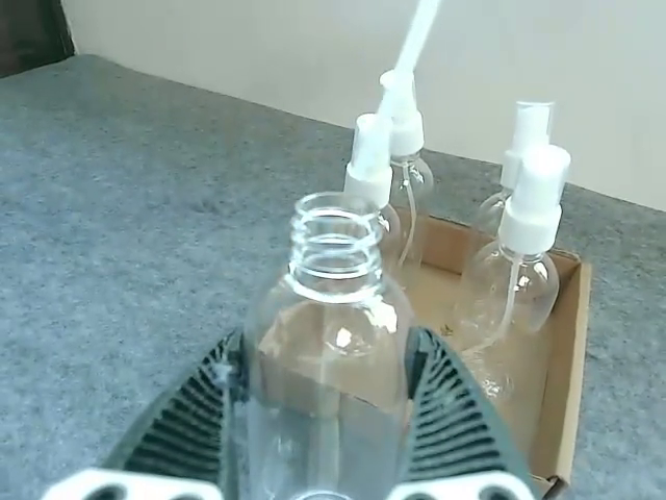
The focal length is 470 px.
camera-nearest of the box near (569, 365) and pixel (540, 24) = the box near (569, 365)
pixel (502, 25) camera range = 16.1 inches
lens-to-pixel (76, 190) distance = 16.4 inches
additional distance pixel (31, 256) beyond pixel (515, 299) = 5.1 inches
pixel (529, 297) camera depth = 8.4 inches
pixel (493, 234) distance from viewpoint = 9.8 inches
